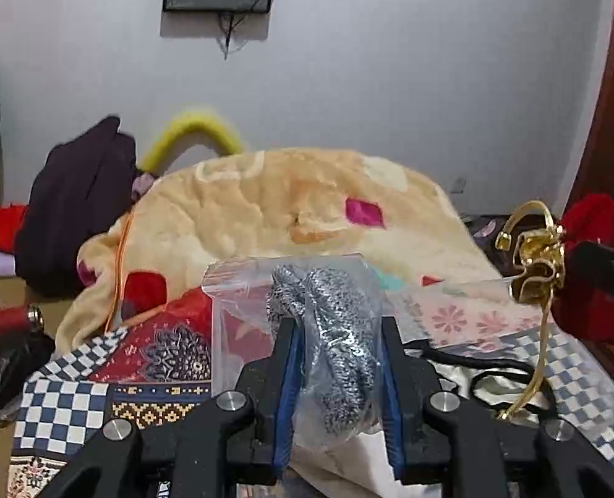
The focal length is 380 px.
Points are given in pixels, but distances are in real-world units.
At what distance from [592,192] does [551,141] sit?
1.335 feet

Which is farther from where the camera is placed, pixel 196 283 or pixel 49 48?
pixel 49 48

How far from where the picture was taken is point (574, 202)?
1.938 metres

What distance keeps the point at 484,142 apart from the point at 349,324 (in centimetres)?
192.7

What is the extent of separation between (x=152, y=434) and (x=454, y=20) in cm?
178.6

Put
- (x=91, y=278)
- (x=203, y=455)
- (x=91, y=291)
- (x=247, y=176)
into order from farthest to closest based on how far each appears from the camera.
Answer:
1. (x=247, y=176)
2. (x=91, y=278)
3. (x=91, y=291)
4. (x=203, y=455)

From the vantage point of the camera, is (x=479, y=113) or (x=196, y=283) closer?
(x=196, y=283)

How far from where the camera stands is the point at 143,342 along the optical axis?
0.371m

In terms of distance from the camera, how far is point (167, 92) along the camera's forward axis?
131.2 cm

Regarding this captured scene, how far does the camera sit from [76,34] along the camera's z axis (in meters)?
1.086

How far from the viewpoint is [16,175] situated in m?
1.285

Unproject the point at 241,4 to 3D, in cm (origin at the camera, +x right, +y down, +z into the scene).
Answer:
(-25.1, -85.9, 113.1)

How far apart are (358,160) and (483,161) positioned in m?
1.275

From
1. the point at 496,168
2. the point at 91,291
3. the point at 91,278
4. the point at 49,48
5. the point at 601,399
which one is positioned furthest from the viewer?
the point at 496,168

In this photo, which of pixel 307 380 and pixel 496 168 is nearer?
pixel 307 380

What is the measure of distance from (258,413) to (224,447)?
14 millimetres

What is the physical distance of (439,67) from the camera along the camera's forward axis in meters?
1.472

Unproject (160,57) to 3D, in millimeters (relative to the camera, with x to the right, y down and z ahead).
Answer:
(-569, -712, 1230)

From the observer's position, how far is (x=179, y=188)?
755 millimetres

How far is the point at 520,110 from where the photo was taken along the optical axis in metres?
1.673

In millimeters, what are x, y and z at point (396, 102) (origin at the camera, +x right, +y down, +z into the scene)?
(379, -637, 1530)

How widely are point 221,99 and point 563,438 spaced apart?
1508mm

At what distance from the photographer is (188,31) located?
1202mm
